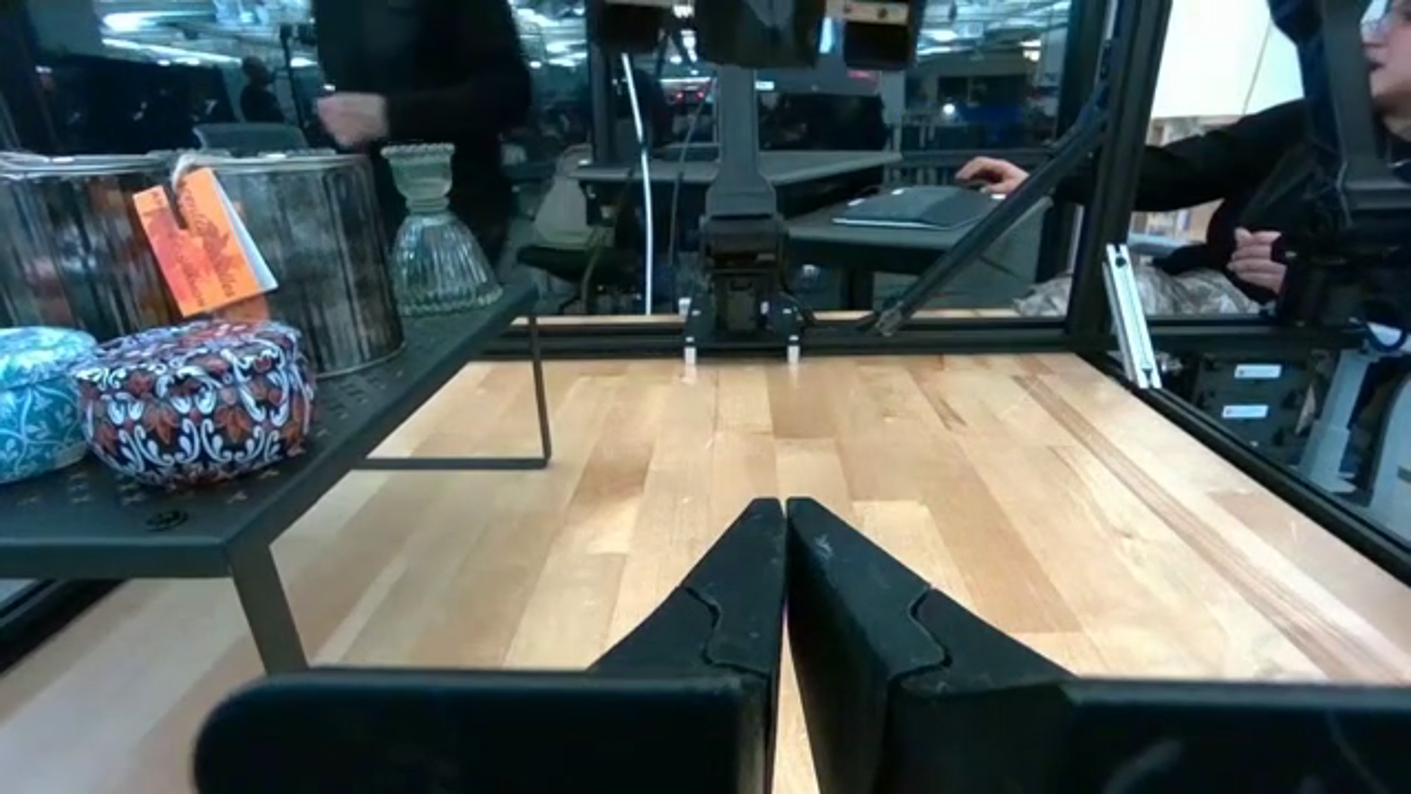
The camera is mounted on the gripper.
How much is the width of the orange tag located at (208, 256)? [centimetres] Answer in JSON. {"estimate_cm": 3.2}
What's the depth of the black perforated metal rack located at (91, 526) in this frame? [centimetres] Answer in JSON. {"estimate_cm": 20.1}
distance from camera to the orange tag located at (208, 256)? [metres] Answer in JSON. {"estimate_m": 0.267}
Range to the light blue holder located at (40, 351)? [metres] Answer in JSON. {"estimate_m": 0.233}
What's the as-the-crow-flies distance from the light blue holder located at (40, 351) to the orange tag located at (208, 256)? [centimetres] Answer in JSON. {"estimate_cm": 6.0}
